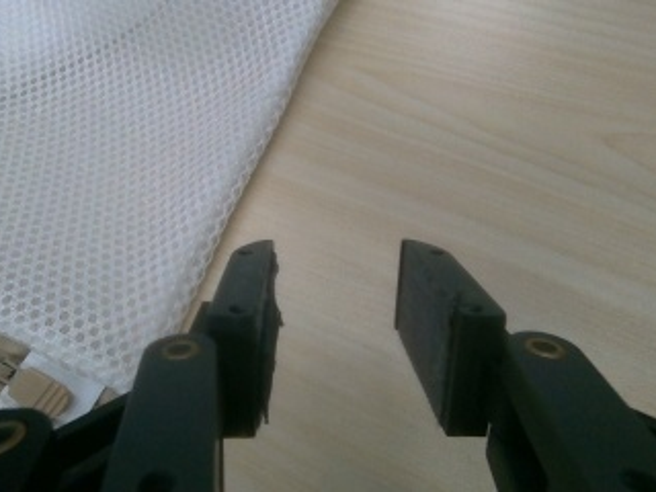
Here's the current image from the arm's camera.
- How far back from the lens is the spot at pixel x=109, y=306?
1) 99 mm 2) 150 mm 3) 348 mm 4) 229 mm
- 2
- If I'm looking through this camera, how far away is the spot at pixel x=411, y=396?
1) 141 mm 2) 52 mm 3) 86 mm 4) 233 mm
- 1
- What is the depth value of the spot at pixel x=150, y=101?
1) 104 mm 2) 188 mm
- 2
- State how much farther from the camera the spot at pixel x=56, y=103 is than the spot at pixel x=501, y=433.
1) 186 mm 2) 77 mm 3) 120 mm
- 3
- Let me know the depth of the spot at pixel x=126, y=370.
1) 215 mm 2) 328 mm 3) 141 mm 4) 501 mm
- 3
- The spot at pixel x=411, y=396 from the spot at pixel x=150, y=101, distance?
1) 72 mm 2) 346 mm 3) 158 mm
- 3
